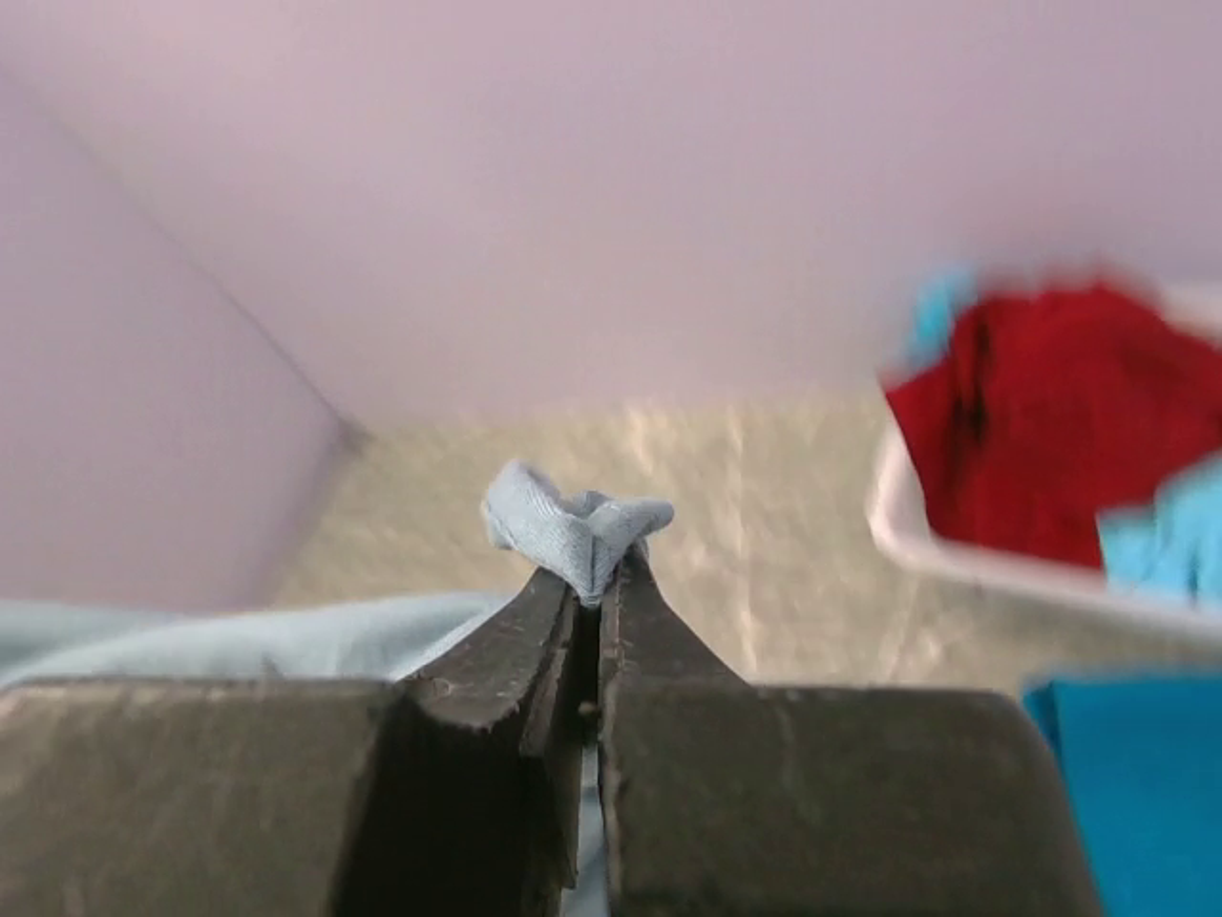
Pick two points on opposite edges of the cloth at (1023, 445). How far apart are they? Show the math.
Physical size ≈ 21.9 cm
Edges: (936, 531), (1157, 314)
Size in pixels = √((1157 − 936)² + (531 − 314)²) = 310 px
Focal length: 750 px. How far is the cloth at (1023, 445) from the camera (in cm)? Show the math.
Distance = focal length × physical size ÷ size in pixels = 750 × 21.9 ÷ 310 = 53.0 cm
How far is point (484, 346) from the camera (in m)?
0.860
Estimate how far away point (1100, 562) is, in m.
0.524
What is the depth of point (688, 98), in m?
0.565
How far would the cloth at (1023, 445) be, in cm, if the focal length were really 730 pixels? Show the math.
Distance = focal length × physical size ÷ size in pixels = 730 × 21.9 ÷ 310 = 51.6 cm
